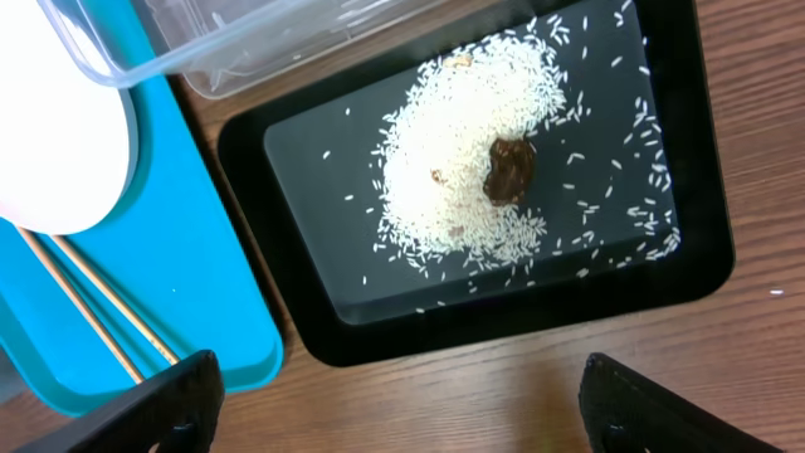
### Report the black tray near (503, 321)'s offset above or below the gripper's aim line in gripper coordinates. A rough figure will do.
down: 11 centimetres

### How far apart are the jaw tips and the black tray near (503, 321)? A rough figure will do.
21 centimetres

